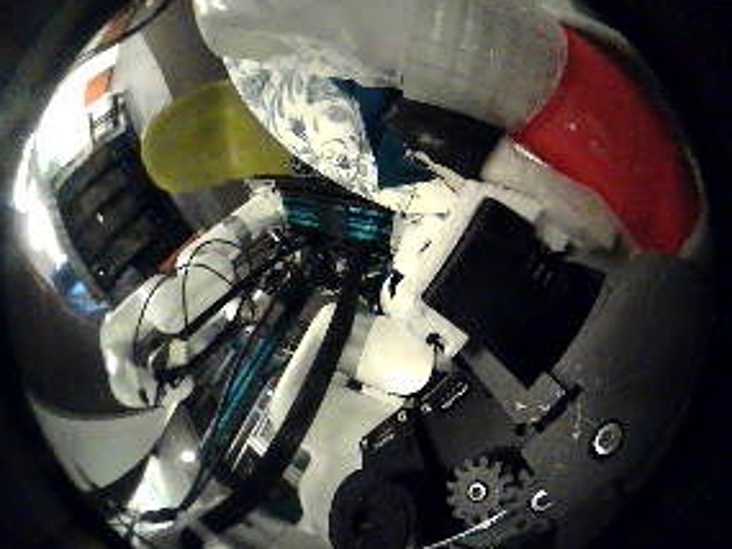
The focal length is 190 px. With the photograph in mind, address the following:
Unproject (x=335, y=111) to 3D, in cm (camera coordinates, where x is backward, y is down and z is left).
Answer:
(-25.1, -26.1, 4.7)

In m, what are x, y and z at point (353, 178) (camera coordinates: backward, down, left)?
(-0.332, -0.175, 0.023)

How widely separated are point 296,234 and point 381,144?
0.48 metres

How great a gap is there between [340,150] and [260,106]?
0.20 metres

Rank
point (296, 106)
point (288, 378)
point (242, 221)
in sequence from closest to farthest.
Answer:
point (288, 378)
point (296, 106)
point (242, 221)

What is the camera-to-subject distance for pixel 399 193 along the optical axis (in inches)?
12.79

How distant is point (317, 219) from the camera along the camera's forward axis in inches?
20.76

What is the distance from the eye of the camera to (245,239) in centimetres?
45.1

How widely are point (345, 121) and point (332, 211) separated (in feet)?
0.82

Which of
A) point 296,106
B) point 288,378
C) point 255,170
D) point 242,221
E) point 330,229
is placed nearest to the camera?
point 288,378

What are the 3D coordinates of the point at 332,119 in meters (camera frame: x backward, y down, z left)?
(-0.262, -0.255, 0.053)

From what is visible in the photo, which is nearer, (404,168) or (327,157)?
(404,168)

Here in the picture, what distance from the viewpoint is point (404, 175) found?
228mm

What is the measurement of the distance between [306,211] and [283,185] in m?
0.10

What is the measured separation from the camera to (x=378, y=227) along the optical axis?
1.559 ft

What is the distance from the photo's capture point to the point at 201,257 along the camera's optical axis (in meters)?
0.32

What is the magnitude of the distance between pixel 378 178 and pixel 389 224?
0.23 m

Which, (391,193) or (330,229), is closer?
(391,193)

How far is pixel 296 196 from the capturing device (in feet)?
1.61

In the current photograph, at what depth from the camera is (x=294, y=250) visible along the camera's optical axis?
51.2 cm

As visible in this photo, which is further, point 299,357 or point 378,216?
point 378,216

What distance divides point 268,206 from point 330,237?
0.20 metres

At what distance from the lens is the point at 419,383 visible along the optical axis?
22.2 centimetres
